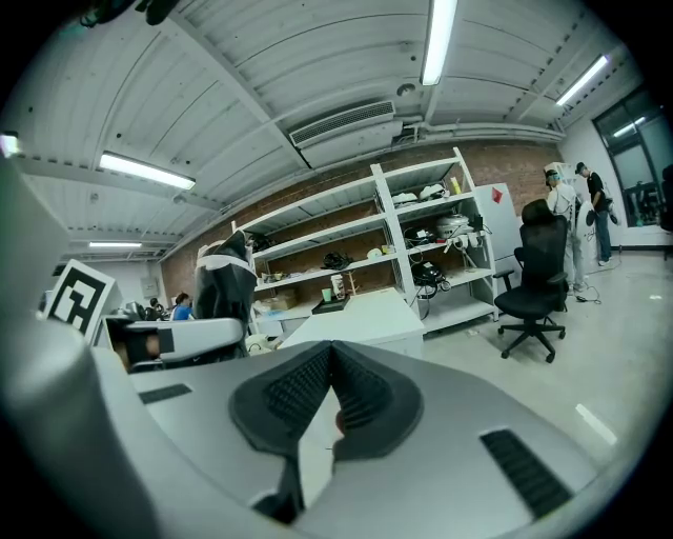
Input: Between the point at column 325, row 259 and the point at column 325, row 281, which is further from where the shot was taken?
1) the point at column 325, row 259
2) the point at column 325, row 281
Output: 2)
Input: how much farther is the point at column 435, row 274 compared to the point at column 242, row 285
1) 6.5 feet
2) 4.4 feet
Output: 2)
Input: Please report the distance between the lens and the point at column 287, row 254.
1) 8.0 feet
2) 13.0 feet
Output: 1)
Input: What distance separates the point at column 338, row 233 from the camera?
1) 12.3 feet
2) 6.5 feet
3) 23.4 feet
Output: 2)
